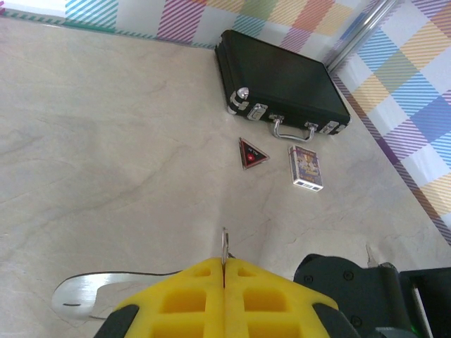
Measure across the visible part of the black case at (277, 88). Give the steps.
Actual size: about 30.9 cm
Edge pixels: (219, 67), (349, 114)
Size in pixels = sqrt((349 - 219)^2 + (114 - 67)^2) = 138 px
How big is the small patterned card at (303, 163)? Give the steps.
Actual size: about 8.8 cm
Edge pixels: (300, 147), (309, 189)
Size in pixels = sqrt((309 - 300)^2 + (189 - 147)^2) = 43 px
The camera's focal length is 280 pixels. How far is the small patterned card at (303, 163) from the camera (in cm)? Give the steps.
Distance = focal length * actual size / size in pixels = 280 * 8.8 / 43 = 57.3 cm
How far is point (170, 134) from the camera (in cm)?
45.8
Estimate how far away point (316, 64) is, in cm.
69.9
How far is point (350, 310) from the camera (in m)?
0.17
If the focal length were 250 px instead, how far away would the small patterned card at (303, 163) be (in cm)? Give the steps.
Distance = focal length * actual size / size in pixels = 250 * 8.8 / 43 = 51.2 cm
